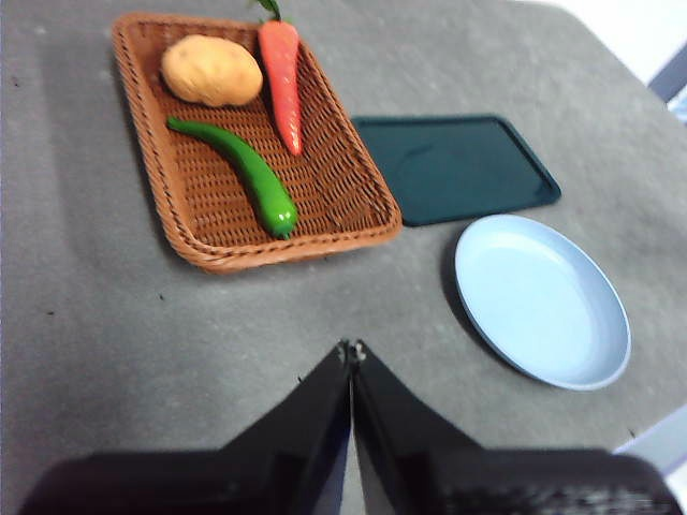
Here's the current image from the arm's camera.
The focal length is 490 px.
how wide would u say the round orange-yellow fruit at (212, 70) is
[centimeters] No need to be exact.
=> 6 centimeters
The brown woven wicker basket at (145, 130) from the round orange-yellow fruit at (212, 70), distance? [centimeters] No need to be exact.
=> 11 centimeters
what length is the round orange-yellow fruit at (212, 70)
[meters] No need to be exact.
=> 0.09 meters
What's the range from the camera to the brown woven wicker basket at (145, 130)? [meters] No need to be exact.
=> 0.38 meters
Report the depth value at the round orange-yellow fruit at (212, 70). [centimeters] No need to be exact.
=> 45 centimeters
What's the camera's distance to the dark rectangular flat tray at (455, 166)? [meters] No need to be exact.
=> 0.60 meters
